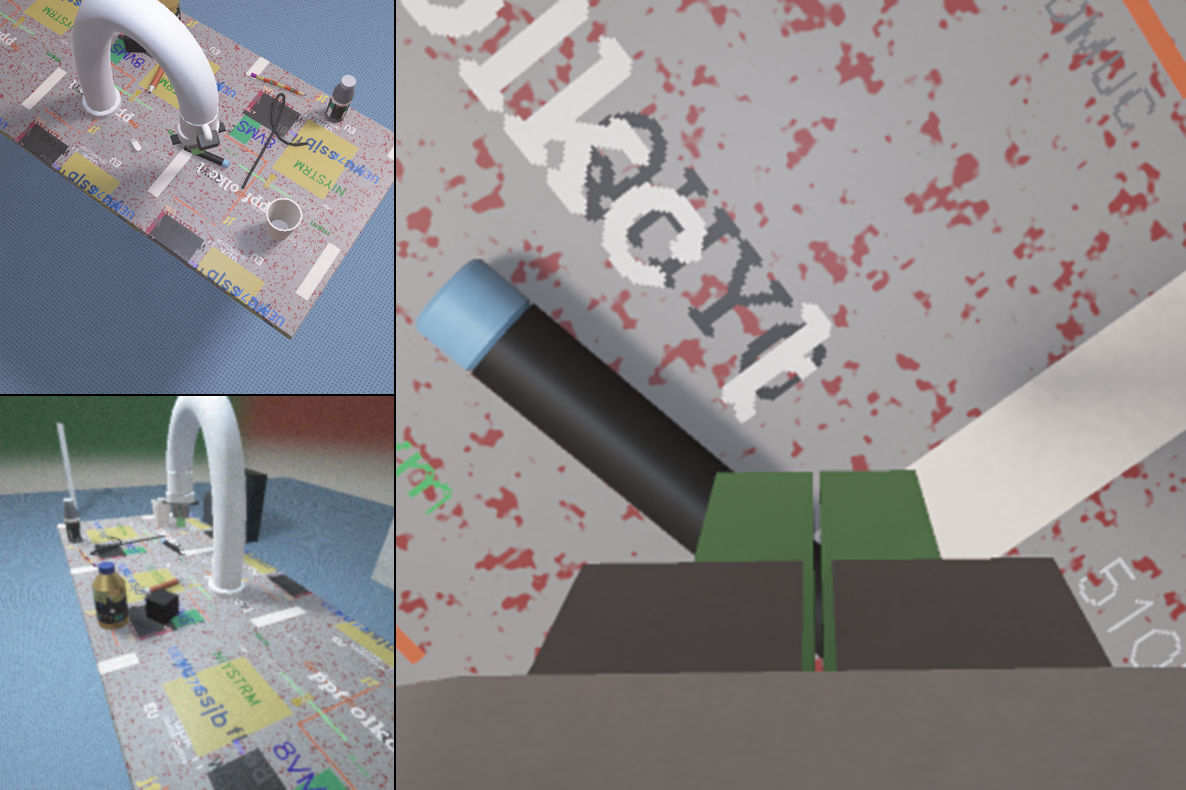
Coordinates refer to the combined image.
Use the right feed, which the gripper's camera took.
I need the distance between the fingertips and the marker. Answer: My estimate: 6.8 centimetres.
